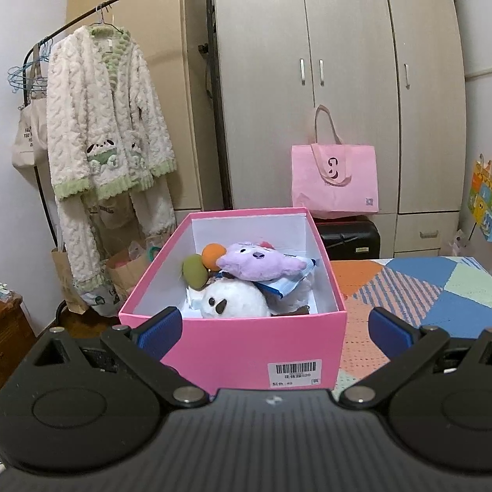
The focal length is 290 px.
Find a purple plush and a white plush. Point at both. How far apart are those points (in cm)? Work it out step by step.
Purple plush: at (248, 262), depth ≈ 34.4 cm
White plush: at (226, 297), depth ≈ 33.7 cm
Gap in the image plane ≈ 4.9 cm
Depth gap = 34.4 − 33.7 = 0.7 cm
Straight-line distance = √(gap in the image plane² + depth gap²) = √(4.9² + 0.7²) = 4.9 cm
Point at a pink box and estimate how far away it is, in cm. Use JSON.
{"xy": [243, 352], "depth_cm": 24.1}
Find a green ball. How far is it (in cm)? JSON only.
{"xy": [193, 270], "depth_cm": 41.7}
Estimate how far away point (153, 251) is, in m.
1.117
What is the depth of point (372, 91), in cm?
98.2
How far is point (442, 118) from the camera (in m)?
1.003
